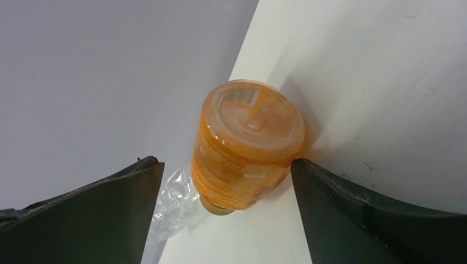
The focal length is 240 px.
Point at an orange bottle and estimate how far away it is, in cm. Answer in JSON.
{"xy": [250, 137], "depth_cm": 12.2}
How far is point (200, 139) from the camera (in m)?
0.132
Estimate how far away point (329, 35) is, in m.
0.138
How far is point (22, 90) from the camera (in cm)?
21.9
